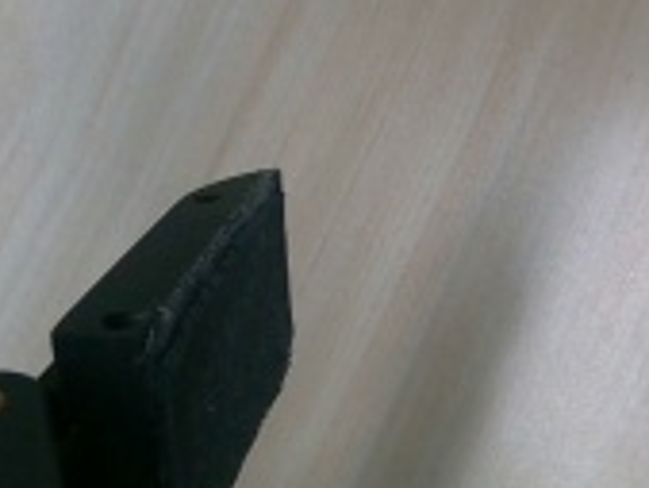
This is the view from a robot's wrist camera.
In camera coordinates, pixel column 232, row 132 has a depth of 7.3in.
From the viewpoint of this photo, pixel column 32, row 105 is 7.4in away.
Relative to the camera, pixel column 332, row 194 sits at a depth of 7.3in.
